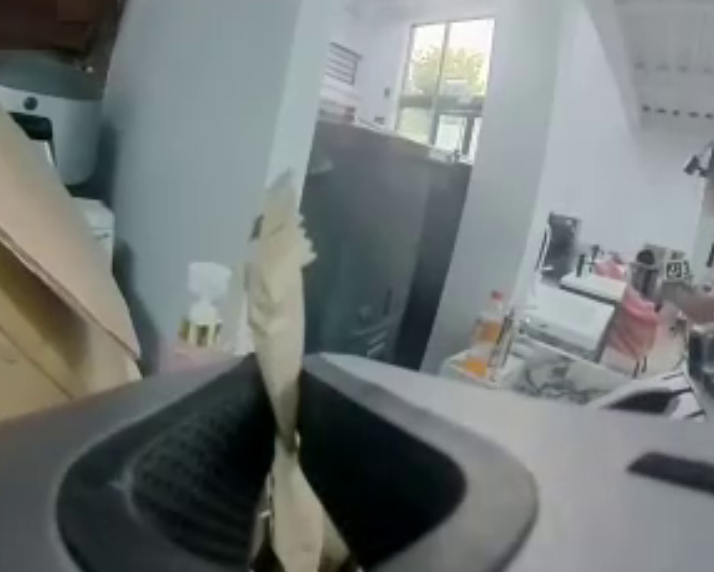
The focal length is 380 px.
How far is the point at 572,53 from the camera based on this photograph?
111.8 cm

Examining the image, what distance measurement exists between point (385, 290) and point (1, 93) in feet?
4.453

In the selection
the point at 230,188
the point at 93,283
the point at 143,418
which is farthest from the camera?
the point at 230,188

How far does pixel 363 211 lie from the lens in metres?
1.009

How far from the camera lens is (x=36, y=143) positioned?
2.823 ft

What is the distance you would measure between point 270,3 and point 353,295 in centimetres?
77.9

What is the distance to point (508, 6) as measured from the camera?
1094 mm

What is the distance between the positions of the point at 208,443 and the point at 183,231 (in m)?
0.967

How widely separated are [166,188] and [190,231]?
0.251m

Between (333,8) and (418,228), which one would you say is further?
(418,228)

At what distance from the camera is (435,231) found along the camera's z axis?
4.506 ft

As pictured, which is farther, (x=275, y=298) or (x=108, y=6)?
(x=108, y=6)

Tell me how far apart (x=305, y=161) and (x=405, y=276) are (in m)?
0.652

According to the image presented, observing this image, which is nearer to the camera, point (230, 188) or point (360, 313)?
point (230, 188)

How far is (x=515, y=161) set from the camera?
120.3 centimetres

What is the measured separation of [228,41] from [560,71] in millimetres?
1070

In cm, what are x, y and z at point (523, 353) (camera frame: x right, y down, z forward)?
(53.3, 23.0, 123.9)

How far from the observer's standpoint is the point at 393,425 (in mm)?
75

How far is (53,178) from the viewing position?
52.5cm

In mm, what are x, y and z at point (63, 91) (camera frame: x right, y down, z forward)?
(-951, -588, 870)

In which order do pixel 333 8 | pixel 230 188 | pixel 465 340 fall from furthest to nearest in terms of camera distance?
pixel 465 340 → pixel 230 188 → pixel 333 8

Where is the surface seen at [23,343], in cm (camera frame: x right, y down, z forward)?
(-30.4, 7.5, 28.0)

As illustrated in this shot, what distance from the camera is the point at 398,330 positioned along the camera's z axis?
1373mm
